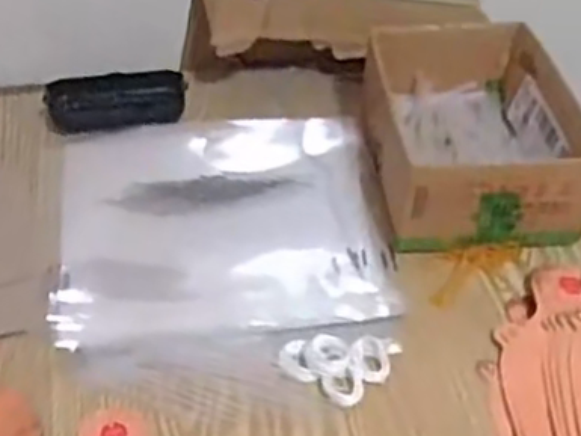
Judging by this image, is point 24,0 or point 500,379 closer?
point 500,379

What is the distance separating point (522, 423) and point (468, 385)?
0.122 ft

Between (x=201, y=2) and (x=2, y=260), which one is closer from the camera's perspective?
(x=2, y=260)

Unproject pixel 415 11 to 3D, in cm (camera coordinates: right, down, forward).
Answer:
(10.6, -17.6, 78.7)

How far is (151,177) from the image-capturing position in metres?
0.666

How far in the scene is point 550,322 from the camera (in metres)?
0.562

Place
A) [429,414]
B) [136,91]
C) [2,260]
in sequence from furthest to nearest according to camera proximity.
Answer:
[136,91], [2,260], [429,414]

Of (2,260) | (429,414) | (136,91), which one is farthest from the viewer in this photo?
(136,91)

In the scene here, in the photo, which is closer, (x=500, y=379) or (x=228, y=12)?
(x=500, y=379)

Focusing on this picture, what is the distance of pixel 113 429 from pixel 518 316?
258 millimetres

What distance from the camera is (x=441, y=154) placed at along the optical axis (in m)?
0.683

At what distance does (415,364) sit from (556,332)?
3.53 inches

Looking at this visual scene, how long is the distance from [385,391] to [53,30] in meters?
0.456

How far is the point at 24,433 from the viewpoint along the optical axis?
0.487 meters

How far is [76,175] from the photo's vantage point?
2.200ft

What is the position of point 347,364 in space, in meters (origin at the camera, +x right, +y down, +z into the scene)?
(0.033, 0.086, 0.528)

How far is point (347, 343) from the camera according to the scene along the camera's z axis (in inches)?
21.18

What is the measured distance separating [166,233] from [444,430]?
222mm

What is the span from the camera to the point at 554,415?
1.669 feet

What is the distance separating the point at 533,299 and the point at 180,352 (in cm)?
22.5

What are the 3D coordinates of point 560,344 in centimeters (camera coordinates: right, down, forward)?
(16.0, 7.6, 54.6)

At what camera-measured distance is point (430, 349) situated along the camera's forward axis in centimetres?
54.4

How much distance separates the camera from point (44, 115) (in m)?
0.728
